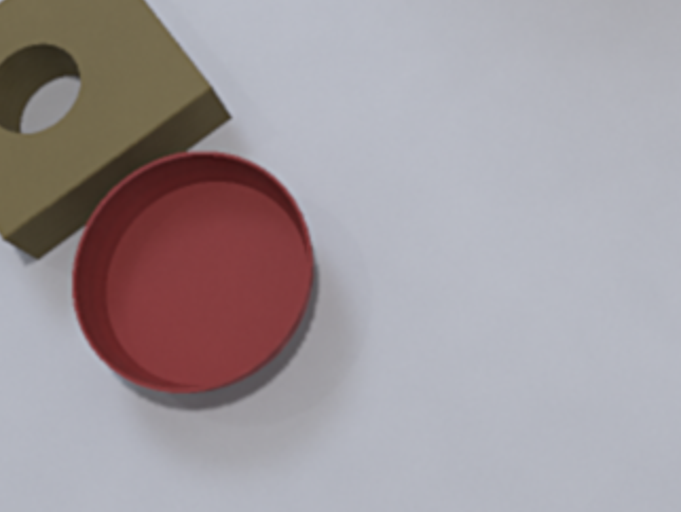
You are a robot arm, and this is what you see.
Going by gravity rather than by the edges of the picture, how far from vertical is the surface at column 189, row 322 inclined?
~90°.

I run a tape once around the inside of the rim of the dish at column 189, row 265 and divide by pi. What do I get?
~65 mm.

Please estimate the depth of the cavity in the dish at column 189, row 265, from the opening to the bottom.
~15 mm.

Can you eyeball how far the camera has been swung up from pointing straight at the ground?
~18°.

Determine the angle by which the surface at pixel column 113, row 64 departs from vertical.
~90°.

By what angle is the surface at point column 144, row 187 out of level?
~79°.

